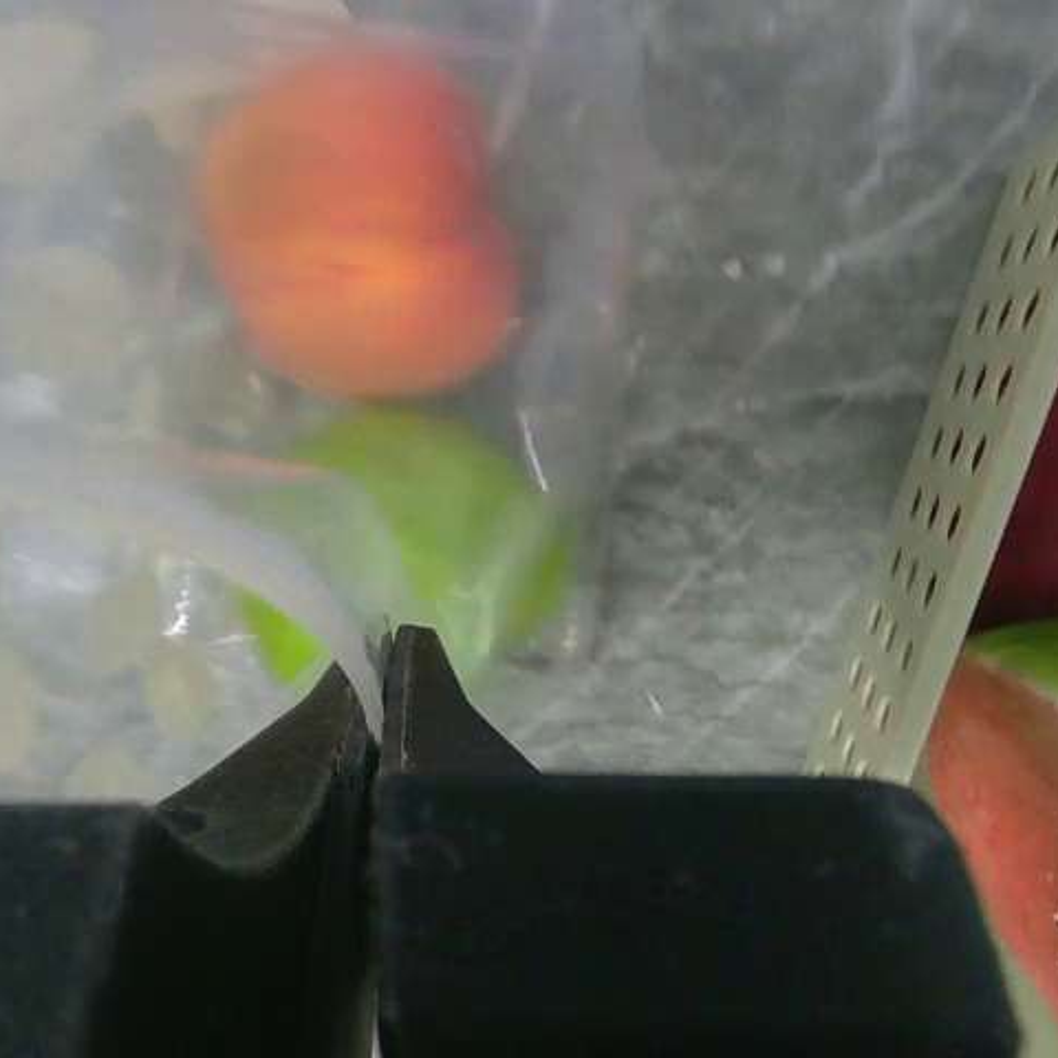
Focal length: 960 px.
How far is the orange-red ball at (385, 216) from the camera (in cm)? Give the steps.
Real size: about 8.2 cm
Edge pixels: (210, 262), (489, 190)
Size in the image = sqrt((489 - 210)^2 + (262 - 190)^2) = 288 px
Distance from the camera = focal length * real size / size in the image = 960 * 8.2 / 288 = 27.3 cm
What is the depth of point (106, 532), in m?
0.295
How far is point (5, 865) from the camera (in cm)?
3.2
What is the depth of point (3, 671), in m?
0.311
